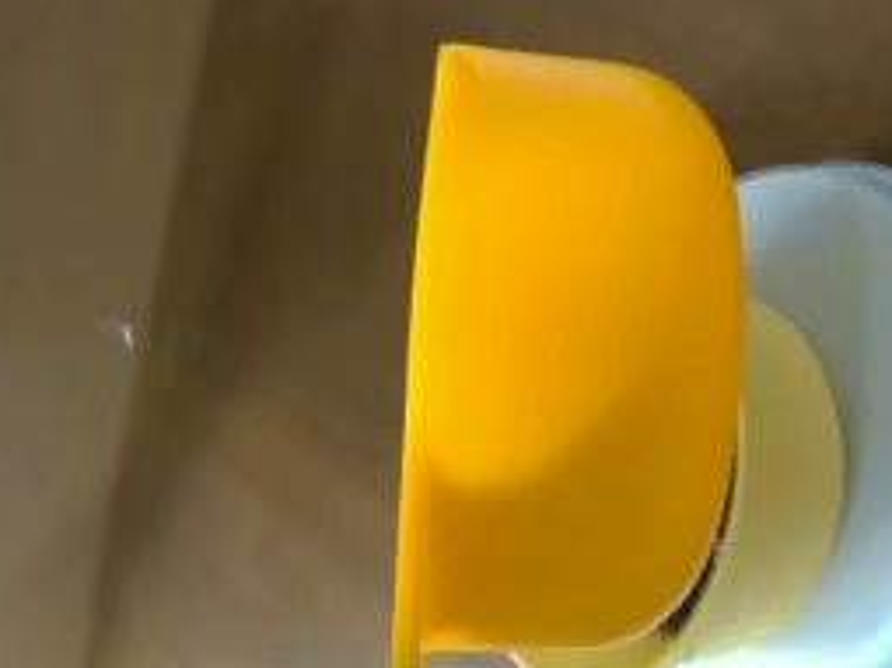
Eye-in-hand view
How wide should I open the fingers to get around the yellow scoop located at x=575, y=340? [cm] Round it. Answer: 3 cm
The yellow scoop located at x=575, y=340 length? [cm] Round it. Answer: 6 cm
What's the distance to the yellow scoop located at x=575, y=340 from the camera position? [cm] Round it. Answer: 10 cm
